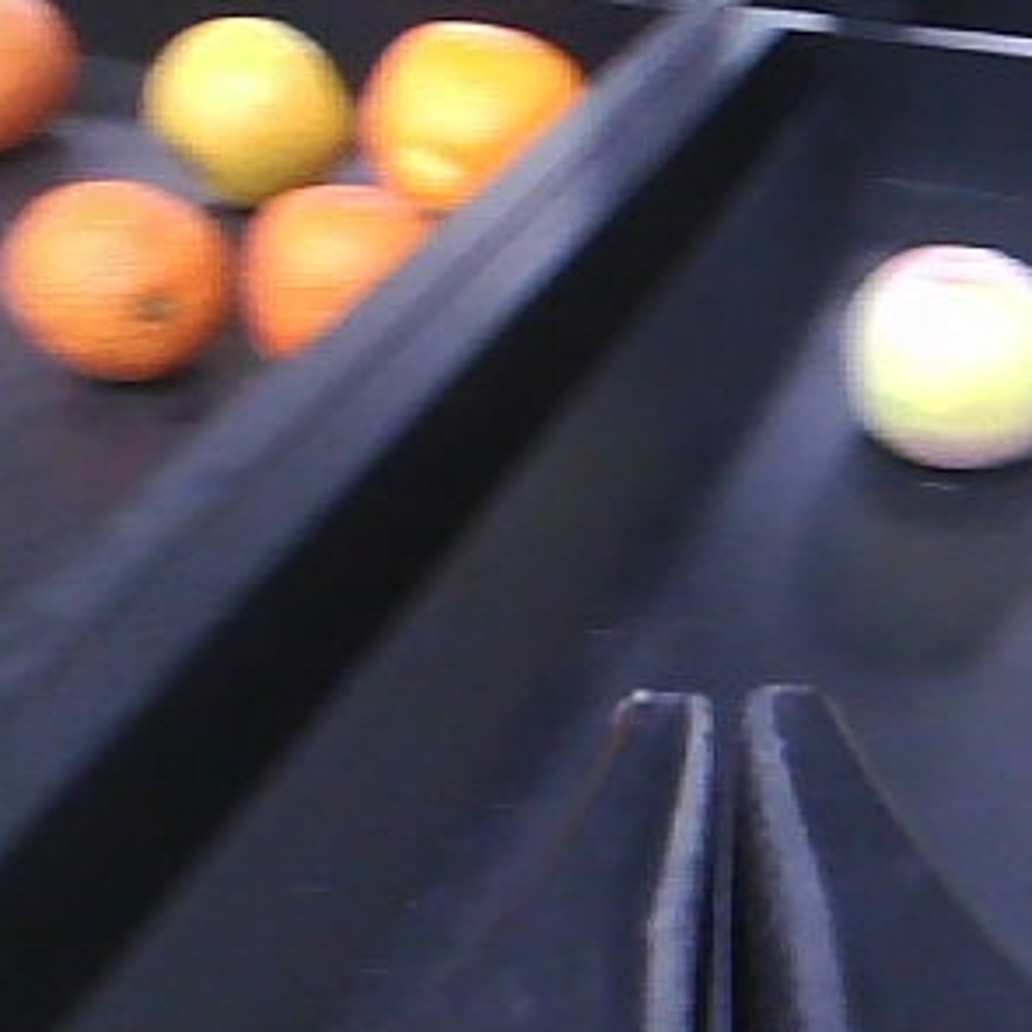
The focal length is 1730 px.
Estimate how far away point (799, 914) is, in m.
0.089
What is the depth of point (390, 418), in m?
0.511
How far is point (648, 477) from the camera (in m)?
0.592
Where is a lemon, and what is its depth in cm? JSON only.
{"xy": [246, 96], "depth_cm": 75.4}
